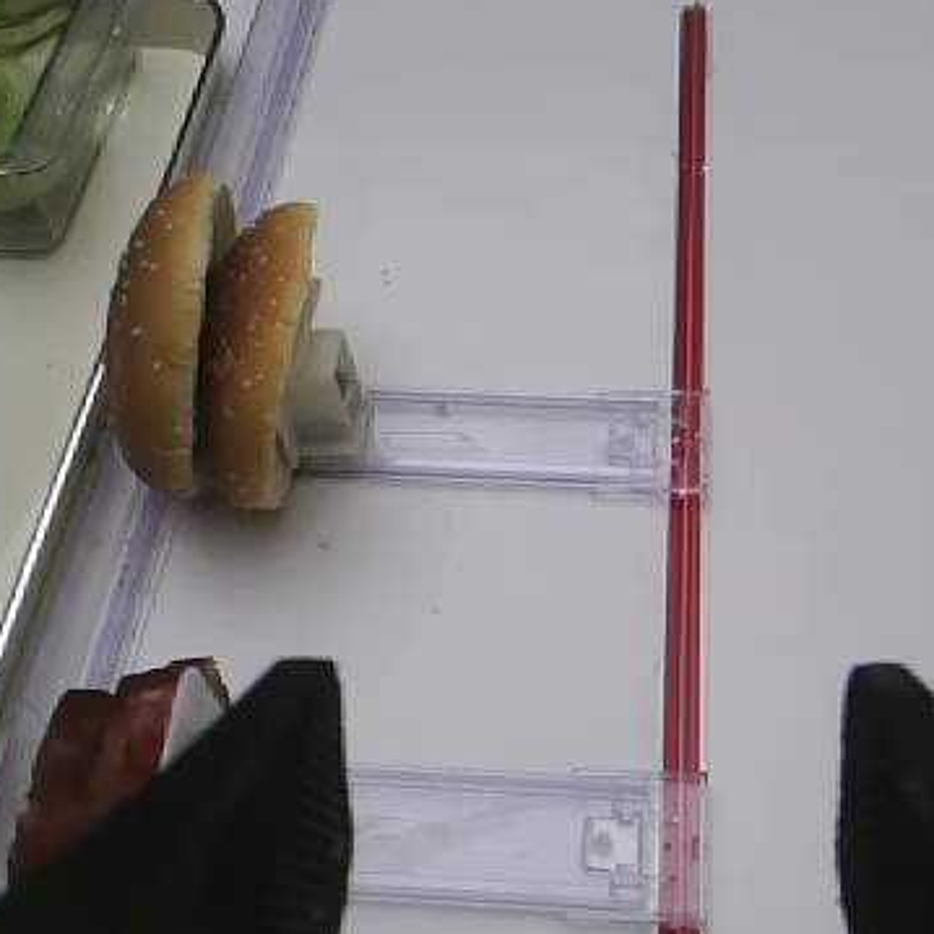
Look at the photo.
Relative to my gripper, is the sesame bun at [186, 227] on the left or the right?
Left
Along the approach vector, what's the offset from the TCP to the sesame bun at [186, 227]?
23.1 cm
